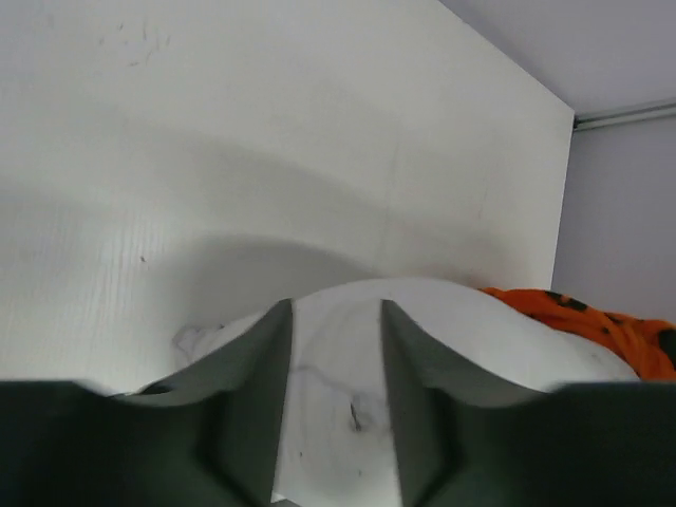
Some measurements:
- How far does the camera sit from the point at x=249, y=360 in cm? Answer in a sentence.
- The distance from the camera to the point at x=249, y=360 is 8.9 cm.
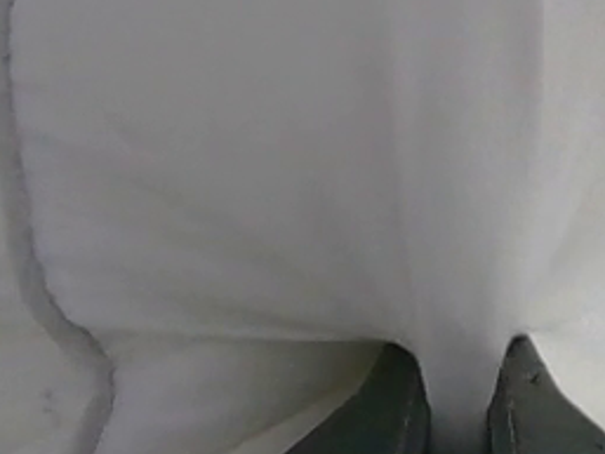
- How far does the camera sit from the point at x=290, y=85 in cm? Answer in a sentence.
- The distance from the camera to the point at x=290, y=85 is 15.0 cm.
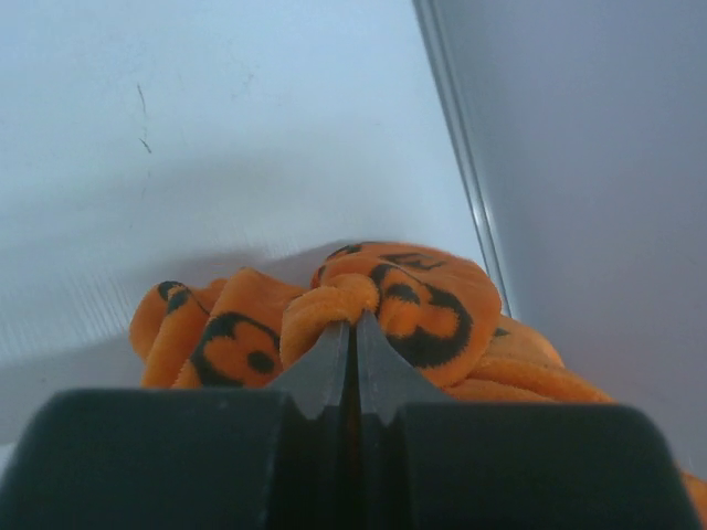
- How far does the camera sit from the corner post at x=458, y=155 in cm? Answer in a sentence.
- The distance from the camera to the corner post at x=458, y=155 is 49.0 cm.
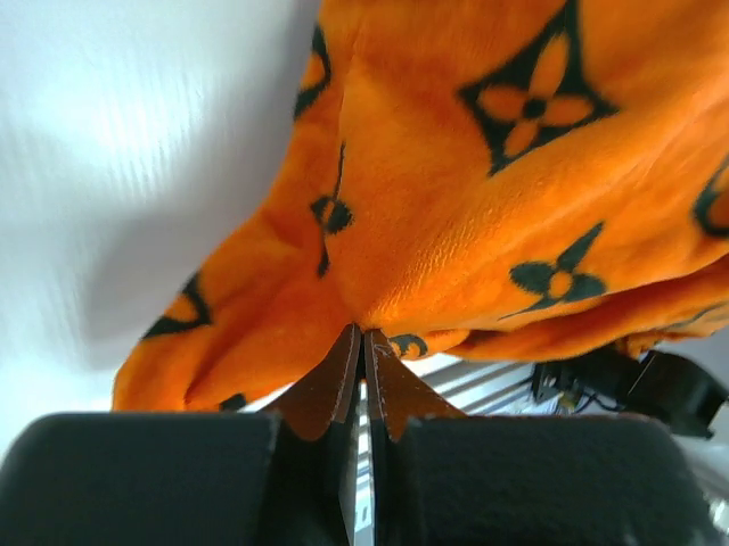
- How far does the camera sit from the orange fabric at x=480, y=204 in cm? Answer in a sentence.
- The distance from the camera to the orange fabric at x=480, y=204 is 15.9 cm.
